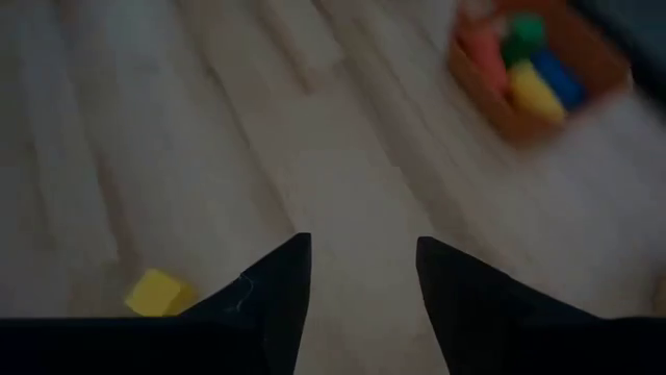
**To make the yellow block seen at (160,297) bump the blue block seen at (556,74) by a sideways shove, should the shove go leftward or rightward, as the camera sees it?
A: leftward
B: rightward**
B

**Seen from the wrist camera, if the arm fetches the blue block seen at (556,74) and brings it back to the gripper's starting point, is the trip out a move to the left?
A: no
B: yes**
A

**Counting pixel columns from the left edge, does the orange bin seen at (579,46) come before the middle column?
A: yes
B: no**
B

